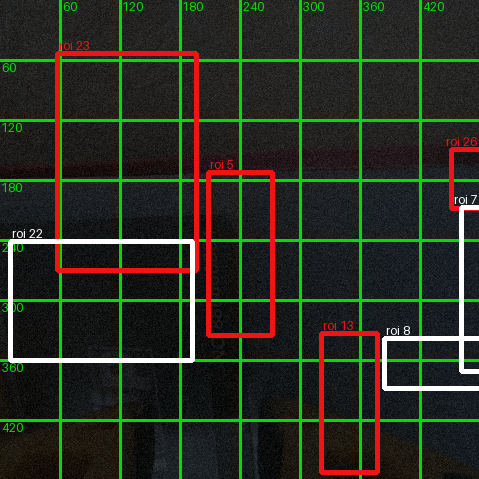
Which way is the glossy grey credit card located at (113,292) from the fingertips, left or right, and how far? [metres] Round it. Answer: left: 0.02m
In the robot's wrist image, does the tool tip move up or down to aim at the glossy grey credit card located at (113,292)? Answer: up
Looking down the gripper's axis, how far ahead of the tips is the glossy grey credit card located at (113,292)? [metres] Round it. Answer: 0.01m
